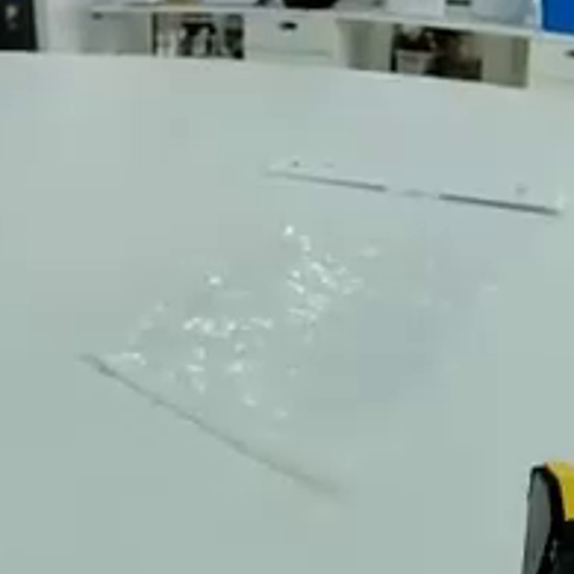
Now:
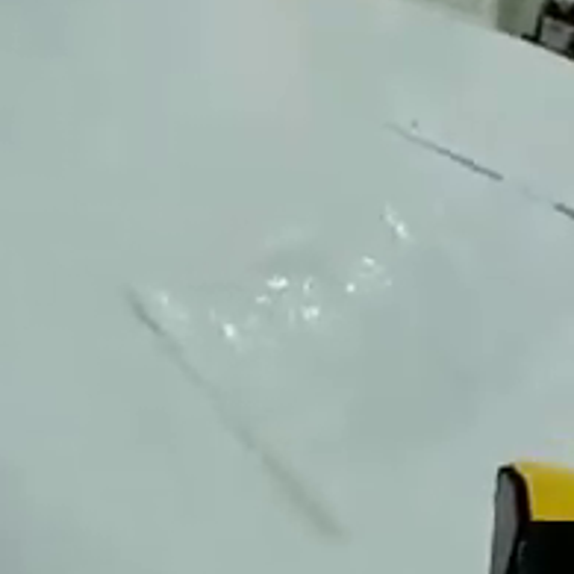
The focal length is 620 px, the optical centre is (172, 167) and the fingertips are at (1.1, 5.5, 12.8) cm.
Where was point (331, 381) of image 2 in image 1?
[292, 383]
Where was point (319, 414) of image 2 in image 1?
[290, 410]
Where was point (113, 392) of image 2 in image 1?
[98, 436]
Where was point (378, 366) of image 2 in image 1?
[328, 359]
